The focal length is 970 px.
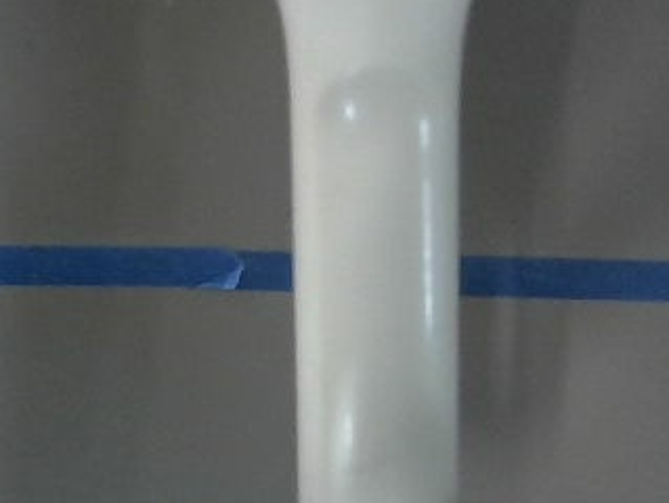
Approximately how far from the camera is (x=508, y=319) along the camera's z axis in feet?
0.708

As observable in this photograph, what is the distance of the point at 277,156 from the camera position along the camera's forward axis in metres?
0.197

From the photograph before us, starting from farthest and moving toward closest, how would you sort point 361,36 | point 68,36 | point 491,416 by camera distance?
1. point 491,416
2. point 68,36
3. point 361,36

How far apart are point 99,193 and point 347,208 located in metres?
0.095

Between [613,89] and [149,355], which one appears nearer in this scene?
[613,89]

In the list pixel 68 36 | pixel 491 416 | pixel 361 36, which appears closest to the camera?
pixel 361 36

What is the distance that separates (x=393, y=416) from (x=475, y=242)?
0.284 feet

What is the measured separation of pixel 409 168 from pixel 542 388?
118mm

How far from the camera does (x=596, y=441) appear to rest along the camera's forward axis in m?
0.232

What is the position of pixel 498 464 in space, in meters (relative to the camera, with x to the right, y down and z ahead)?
(0.038, 0.050, 0.235)

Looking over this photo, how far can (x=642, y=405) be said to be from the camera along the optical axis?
8.95 inches

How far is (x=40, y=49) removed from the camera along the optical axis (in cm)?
18.5

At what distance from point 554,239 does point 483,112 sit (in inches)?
1.30

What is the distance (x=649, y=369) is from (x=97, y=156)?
0.129 m

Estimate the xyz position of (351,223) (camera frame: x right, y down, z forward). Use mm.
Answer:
(2, -4, 120)

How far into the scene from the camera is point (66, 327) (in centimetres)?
21.5

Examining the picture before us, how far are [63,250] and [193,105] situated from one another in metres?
0.044

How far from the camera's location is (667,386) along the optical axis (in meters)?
0.225

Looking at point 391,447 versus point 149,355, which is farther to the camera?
point 149,355

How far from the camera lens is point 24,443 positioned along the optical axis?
0.231m

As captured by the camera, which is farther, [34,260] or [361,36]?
[34,260]

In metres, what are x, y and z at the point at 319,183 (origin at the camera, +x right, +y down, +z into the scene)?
(-0.002, -0.008, 0.120)

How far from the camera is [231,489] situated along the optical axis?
238 millimetres
